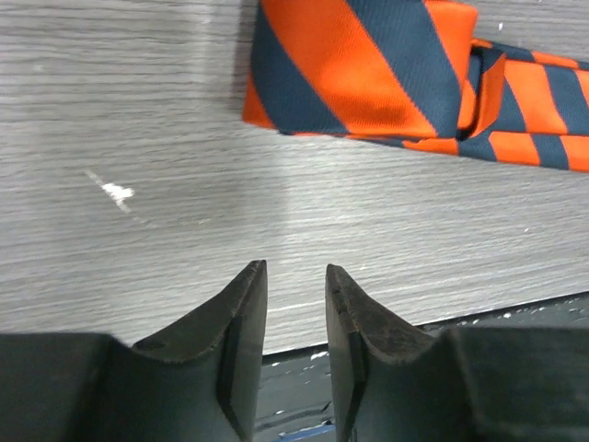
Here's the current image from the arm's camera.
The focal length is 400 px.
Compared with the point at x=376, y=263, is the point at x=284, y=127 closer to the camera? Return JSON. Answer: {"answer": true}
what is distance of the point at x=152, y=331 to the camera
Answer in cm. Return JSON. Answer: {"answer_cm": 19.7}
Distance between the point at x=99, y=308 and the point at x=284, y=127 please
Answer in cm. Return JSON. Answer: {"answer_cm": 12.2}
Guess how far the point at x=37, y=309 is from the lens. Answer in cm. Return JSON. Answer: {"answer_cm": 17.7}
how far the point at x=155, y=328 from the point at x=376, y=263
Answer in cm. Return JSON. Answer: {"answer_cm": 12.2}
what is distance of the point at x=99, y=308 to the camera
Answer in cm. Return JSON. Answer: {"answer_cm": 18.5}
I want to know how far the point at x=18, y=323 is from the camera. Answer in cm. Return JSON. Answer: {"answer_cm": 17.6}
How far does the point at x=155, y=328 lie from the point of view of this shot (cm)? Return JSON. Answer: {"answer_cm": 19.7}
